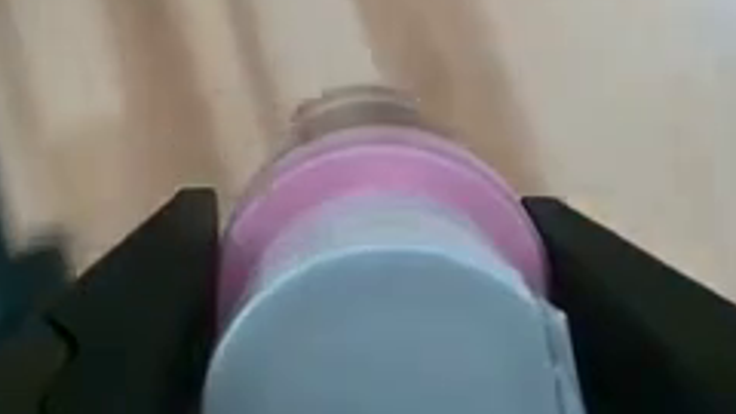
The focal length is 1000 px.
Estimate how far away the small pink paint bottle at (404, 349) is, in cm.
7.8
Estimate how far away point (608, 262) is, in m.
0.09
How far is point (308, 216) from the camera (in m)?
0.09
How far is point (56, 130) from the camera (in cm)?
35.6
